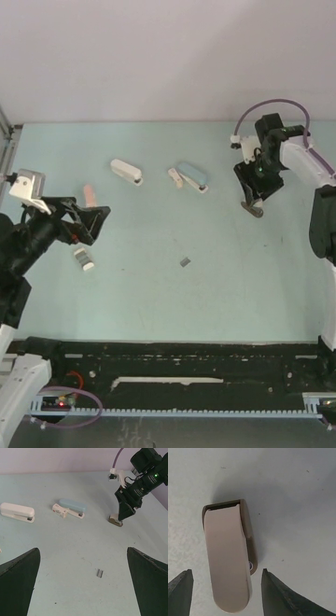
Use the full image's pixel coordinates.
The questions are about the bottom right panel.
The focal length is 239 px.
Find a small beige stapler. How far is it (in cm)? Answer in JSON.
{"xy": [230, 557], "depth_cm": 13.6}
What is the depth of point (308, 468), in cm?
14.8
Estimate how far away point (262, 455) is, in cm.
14.7
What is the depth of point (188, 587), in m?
0.133
